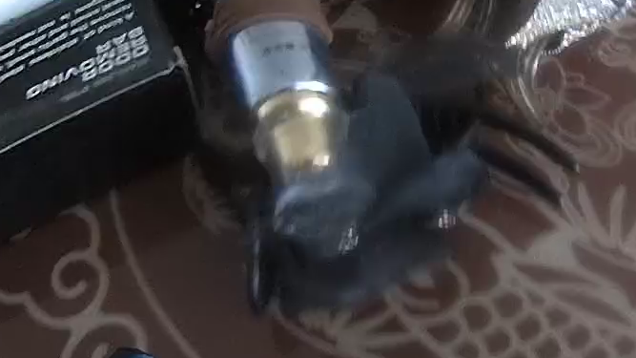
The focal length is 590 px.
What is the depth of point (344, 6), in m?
0.202
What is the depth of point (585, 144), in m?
0.165
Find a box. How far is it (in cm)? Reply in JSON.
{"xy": [71, 100], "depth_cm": 13.2}
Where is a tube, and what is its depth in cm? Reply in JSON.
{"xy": [266, 35], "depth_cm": 12.4}
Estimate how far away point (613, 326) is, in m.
0.135
